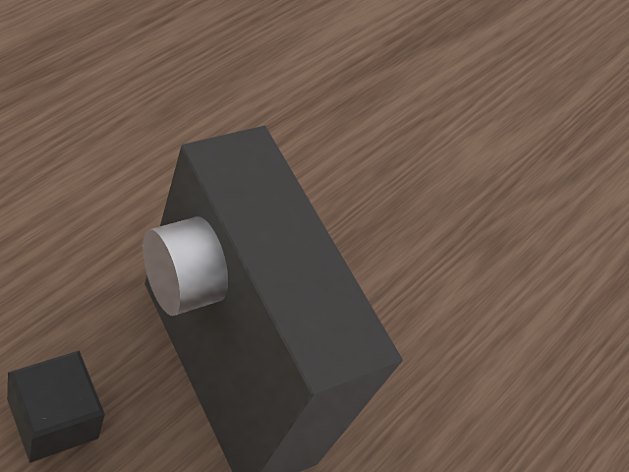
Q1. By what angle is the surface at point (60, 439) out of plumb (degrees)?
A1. ~0 deg

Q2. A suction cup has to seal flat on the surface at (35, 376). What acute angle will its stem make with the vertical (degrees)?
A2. ~0 deg

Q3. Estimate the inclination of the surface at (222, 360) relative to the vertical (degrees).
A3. ~0 deg

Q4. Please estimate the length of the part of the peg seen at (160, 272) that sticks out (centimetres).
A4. ~1.4 cm

